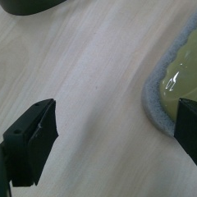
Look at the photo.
- Out of the surface at <192, 133> and the surface at <64, 163>, which is closer in?
- The surface at <192, 133>
- Let me know the depth of the surface at <119, 121>. Round it.
- 6 inches
- What is the depth value of the surface at <63, 84>? Round it.
- 7 inches
